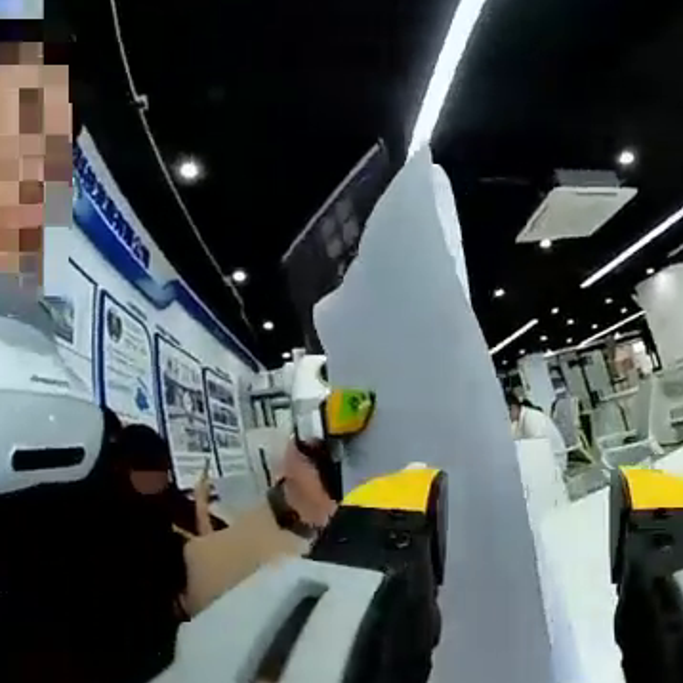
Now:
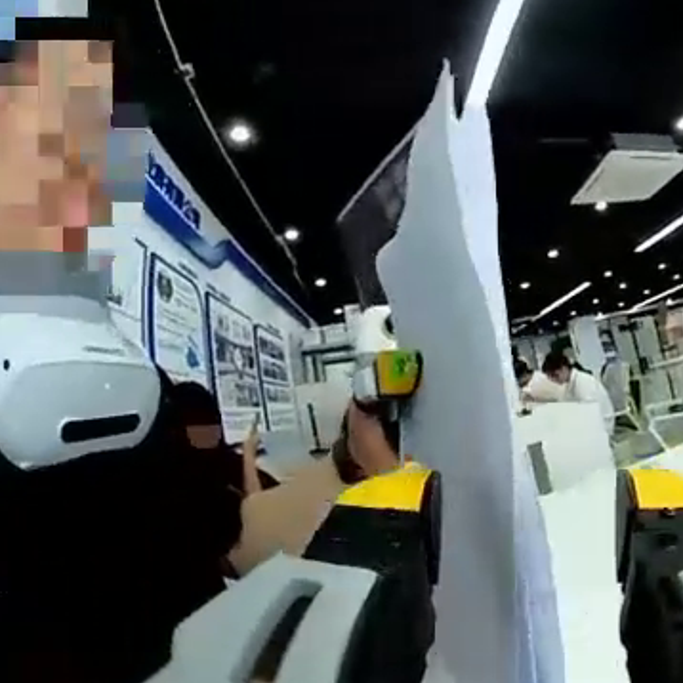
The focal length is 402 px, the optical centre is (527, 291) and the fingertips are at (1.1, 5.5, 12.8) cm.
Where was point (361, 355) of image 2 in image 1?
[298, 402]
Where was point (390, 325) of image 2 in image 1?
[325, 373]
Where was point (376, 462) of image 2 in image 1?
[315, 502]
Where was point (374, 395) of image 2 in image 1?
[321, 436]
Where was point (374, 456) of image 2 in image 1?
[313, 496]
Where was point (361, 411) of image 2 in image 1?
[303, 455]
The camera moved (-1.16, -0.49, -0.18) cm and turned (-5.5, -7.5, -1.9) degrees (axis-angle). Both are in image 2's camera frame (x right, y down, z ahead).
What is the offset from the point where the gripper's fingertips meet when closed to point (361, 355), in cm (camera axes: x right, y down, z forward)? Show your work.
Match in image 1: (298, 402)
Lens distortion: too large to triangulate
Depth by eye ≈ 32.6 cm
Right of the camera ≈ -14.5 cm
Down from the camera ≈ 5.6 cm
Offset = (right, down, depth) − fingertips = (-14.5, 5.6, 32.6) − (1.1, 5.5, 12.8) = (-15.6, 0.1, 19.8) cm
Would the fingertips close on that exact spot? no
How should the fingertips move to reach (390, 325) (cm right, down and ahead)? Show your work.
Match in image 1: (325, 373)
Lens distortion: too large to triangulate
Depth by eye ≈ 34.4 cm
Right of the camera ≈ -12.3 cm
Down from the camera ≈ 3.0 cm
Offset = (right, down, depth) − fingertips = (-12.3, 3.0, 34.4) − (1.1, 5.5, 12.8) = (-13.4, -2.5, 21.6) cm
Would the fingertips close on that exact spot? no
